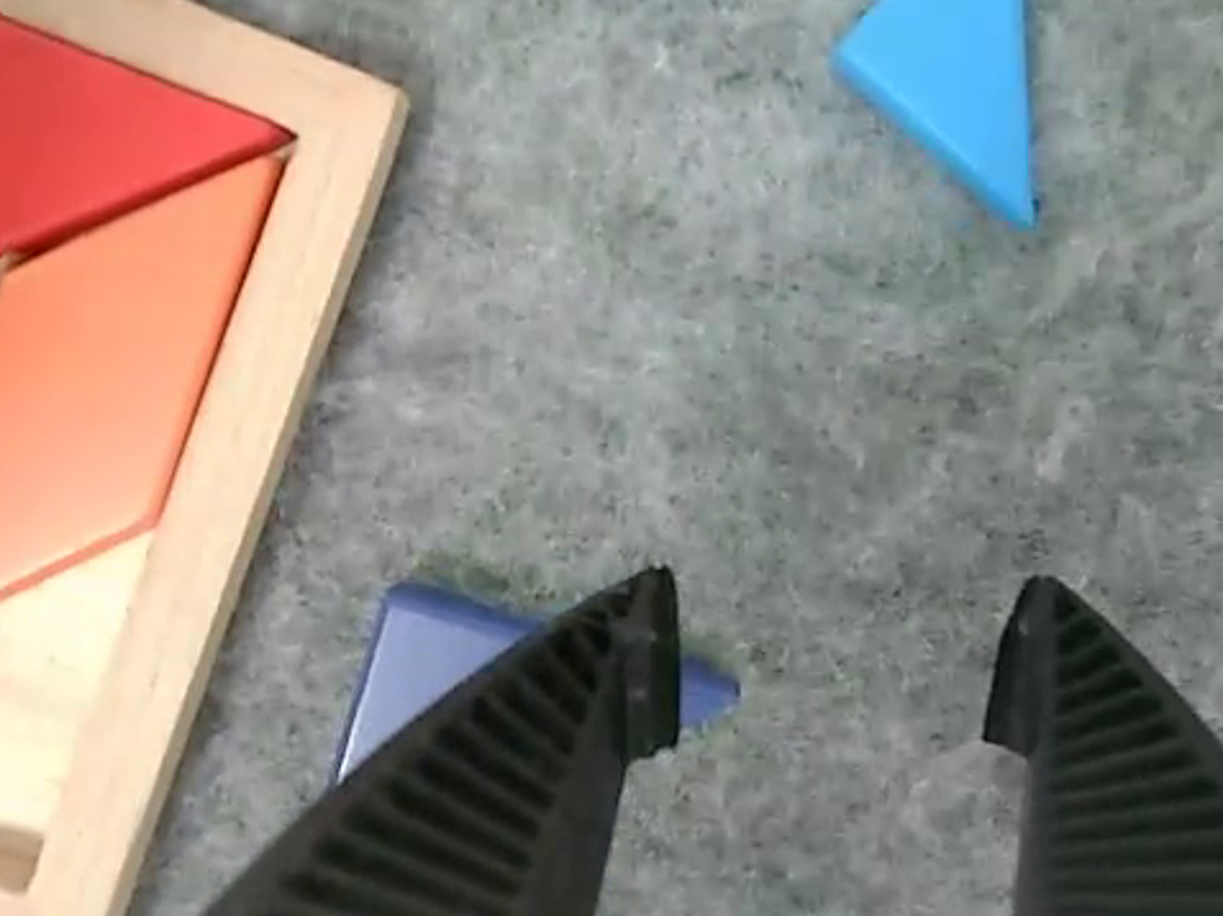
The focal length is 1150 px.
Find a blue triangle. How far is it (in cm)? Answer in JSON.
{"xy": [937, 55], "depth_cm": 15.0}
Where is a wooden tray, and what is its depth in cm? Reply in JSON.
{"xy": [60, 701], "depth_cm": 15.0}
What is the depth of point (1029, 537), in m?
0.166
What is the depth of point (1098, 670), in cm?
10.9
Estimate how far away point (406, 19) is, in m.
0.149
